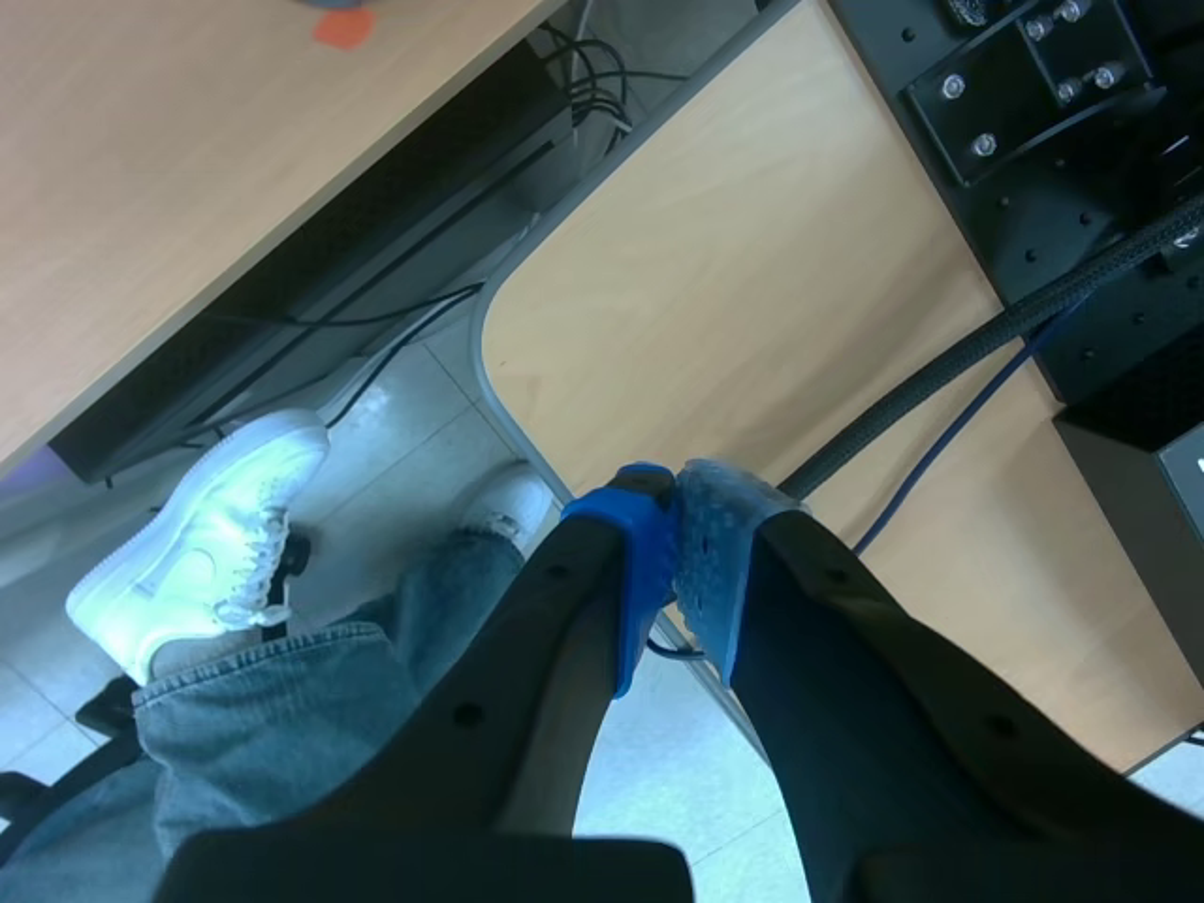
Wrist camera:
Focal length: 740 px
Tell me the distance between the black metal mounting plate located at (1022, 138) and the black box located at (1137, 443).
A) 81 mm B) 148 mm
B) 148 mm
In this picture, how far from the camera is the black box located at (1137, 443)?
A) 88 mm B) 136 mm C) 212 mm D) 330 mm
D) 330 mm
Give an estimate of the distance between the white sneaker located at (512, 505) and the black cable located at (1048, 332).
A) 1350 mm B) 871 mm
B) 871 mm
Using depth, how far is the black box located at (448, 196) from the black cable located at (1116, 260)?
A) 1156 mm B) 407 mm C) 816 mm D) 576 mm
B) 407 mm
